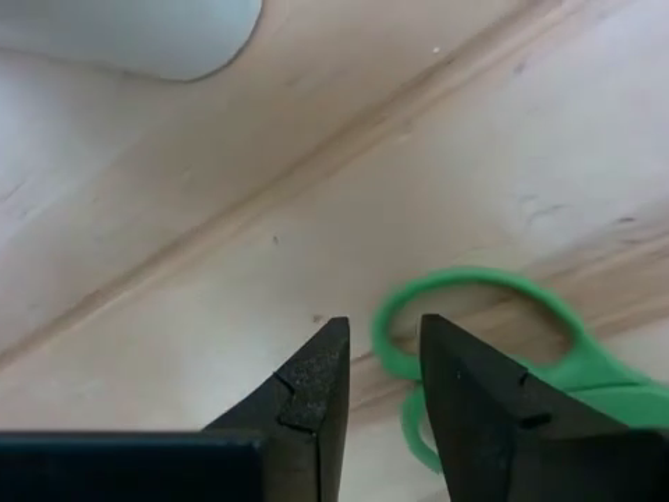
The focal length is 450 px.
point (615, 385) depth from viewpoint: 10.8 centimeters
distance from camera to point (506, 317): 11.5 centimeters
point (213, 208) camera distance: 13.0 centimeters
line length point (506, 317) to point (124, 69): 12.5 centimeters
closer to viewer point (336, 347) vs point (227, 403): point (336, 347)
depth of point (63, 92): 13.6 centimeters
